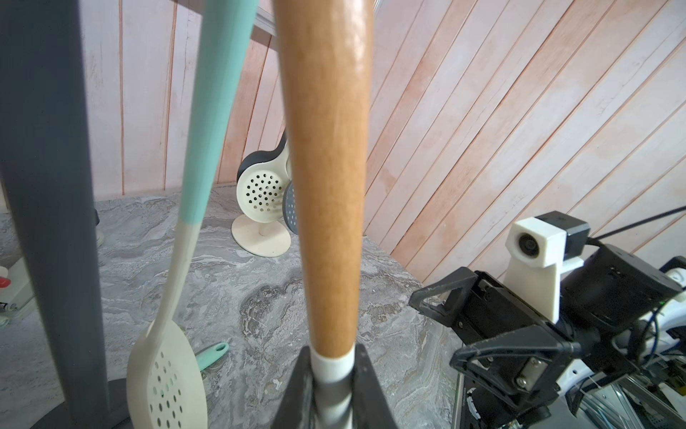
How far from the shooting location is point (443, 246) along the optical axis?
0.754 meters

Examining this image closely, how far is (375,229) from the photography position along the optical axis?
0.856 metres

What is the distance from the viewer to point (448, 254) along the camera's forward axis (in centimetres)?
75.2

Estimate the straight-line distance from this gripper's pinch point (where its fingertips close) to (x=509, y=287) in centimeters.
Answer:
23.4

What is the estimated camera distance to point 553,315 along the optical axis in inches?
8.14

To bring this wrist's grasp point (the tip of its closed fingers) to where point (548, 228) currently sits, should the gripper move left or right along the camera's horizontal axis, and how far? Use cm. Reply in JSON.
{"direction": "right", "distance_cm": 17.2}

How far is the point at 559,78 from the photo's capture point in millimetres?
548

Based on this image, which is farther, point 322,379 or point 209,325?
point 209,325

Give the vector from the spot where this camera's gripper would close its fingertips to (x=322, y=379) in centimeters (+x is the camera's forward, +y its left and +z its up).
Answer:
(-2.5, 0.4, 0.6)

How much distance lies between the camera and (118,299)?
32.9cm

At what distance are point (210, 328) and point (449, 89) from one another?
0.756m

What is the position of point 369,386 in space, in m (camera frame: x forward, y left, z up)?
(0.070, -0.010, -0.046)

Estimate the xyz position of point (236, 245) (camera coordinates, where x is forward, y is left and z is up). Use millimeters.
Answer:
(499, 208, -51)

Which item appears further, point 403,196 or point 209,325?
point 403,196

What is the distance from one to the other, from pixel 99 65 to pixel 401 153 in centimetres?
68.9

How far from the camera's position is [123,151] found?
0.448 meters

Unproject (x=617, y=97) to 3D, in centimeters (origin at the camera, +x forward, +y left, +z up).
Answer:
(51.0, -59.5, 24.2)

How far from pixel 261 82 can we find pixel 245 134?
0.129m

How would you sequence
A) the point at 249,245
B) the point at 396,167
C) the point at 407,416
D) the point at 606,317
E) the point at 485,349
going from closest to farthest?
the point at 485,349
the point at 606,317
the point at 407,416
the point at 249,245
the point at 396,167

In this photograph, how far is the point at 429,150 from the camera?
717mm

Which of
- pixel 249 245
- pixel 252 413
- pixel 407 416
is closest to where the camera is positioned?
pixel 252 413

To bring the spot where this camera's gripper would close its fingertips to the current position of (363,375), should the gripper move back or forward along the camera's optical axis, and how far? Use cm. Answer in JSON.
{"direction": "back", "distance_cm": 2.1}

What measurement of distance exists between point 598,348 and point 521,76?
0.581 metres

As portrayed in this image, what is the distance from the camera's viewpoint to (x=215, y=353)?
0.328 metres

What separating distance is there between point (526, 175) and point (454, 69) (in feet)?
1.054

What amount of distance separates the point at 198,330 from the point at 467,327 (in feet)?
1.157
